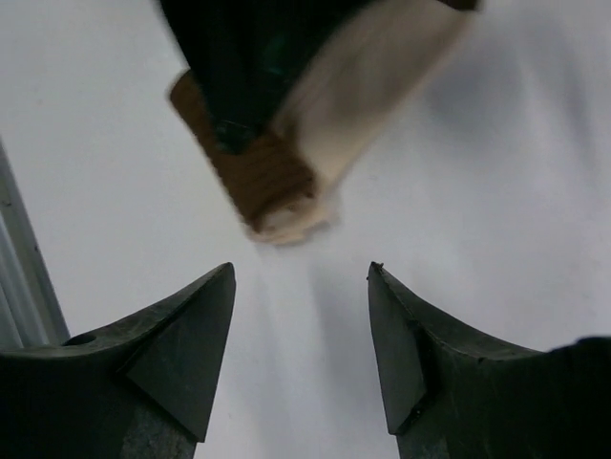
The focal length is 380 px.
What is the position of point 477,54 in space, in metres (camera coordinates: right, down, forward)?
(0.087, -0.092, 0.196)

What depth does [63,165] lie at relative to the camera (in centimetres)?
22.8

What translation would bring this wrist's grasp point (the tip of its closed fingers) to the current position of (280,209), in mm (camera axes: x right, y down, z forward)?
(-10, -27, 30)

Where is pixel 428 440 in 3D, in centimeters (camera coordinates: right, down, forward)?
(2.3, 4.2, 7.3)

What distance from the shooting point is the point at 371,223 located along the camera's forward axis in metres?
0.21

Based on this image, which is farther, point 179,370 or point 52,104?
point 52,104

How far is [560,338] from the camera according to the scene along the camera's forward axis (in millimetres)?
212

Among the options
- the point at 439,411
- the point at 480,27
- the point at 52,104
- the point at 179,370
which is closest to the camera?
the point at 439,411

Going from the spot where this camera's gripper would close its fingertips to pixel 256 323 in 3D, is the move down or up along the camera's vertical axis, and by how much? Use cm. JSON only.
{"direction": "down", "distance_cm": 4.0}

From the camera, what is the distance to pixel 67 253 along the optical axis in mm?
235

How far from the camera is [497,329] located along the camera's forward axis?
21.5 centimetres

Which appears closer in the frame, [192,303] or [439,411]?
[439,411]

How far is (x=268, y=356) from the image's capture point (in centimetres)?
23.1

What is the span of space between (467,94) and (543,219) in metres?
0.08

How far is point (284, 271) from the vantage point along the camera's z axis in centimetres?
22.3

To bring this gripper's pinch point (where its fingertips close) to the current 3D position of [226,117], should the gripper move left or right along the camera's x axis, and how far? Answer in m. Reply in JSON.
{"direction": "left", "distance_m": 0.032}

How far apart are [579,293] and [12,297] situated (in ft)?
1.13

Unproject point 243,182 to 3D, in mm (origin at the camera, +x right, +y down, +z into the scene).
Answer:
(-32, -21, 176)

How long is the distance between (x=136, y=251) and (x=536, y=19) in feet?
0.84

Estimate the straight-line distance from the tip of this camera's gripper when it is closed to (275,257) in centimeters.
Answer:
7.4

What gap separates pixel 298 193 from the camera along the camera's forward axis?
0.18 meters

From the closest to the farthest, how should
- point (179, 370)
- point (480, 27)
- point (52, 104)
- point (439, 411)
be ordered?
point (439, 411)
point (179, 370)
point (480, 27)
point (52, 104)

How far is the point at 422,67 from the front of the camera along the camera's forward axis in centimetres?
19.8

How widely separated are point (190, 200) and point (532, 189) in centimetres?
19.3

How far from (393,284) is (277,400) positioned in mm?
154

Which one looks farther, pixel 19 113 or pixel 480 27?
pixel 19 113

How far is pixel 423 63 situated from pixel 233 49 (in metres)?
0.11
